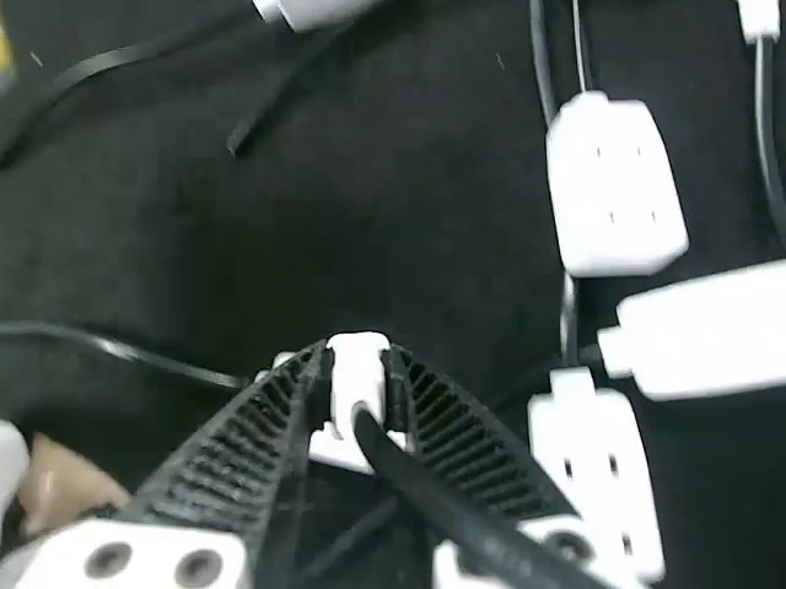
In this image, the depth of the small white connector at (615, 201) is roughly 15.6 cm.
End to end, the small white connector at (615, 201) spans about 5.8 cm.
